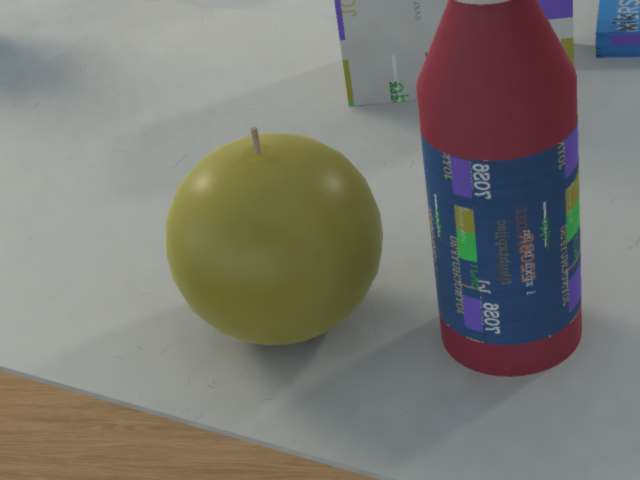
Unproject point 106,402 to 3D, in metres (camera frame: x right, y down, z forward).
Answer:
(-0.310, 0.236, 1.807)

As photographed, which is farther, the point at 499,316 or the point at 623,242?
the point at 623,242

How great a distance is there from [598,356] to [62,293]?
228mm

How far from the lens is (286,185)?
444mm

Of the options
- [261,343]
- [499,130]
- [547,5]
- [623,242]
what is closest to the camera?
[499,130]

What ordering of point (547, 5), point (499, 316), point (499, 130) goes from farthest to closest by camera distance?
point (547, 5) → point (499, 316) → point (499, 130)

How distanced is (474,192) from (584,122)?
0.203 metres

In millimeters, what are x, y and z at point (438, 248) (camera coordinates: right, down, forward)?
(42, 3, 441)

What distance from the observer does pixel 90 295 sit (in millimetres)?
532

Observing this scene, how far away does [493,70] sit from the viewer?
1.281 feet

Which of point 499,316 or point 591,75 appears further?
point 591,75

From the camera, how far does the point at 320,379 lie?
1.530ft

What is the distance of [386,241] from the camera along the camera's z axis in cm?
53.5

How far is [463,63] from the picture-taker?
0.394 metres

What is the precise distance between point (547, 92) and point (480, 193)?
0.040 m

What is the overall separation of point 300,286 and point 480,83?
10.1 cm

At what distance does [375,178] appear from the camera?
22.80 inches

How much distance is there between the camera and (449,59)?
0.397 meters

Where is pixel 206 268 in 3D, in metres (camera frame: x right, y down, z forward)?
(-0.041, 0.010, 0.447)

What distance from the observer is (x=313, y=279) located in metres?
0.444

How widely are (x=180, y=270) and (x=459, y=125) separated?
123 millimetres

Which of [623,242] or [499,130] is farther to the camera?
[623,242]

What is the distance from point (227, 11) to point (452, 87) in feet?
1.276
